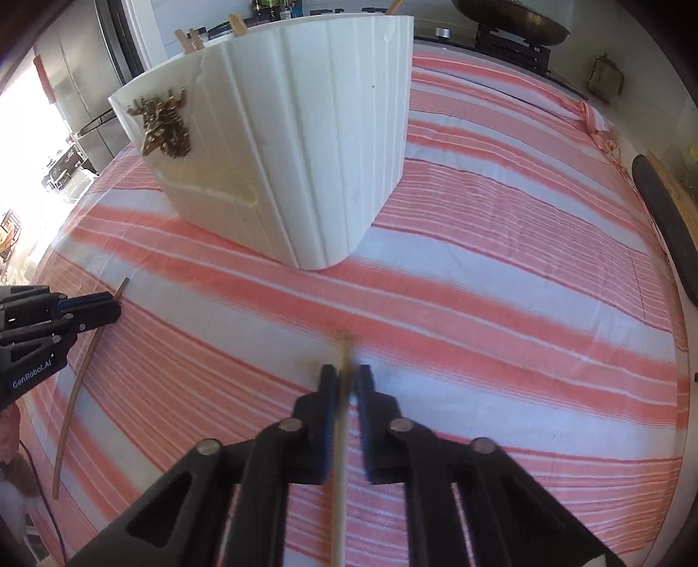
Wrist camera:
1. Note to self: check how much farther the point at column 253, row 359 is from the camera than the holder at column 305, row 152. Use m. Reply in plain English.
The point at column 253, row 359 is farther by 0.047 m.
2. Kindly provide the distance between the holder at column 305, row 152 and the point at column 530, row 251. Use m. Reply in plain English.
About 0.151 m.
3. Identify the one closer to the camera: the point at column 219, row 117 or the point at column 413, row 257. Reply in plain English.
Looks like the point at column 219, row 117.
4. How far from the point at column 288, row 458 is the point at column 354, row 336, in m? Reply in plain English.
It comes to 0.072 m.
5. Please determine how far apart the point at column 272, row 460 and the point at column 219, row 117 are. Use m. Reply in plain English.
About 0.109 m, straight-line.
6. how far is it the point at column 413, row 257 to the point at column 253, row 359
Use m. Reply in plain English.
0.104 m
